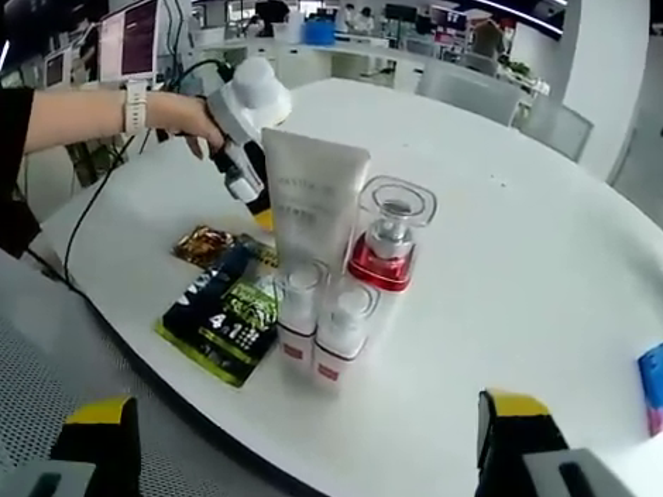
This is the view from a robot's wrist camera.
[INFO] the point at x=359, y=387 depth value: 9.0 inches.
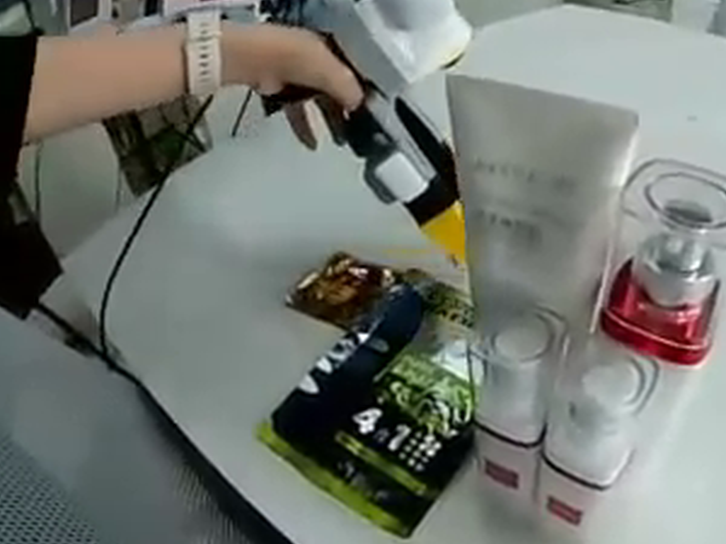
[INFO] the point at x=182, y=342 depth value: 14.4 inches.
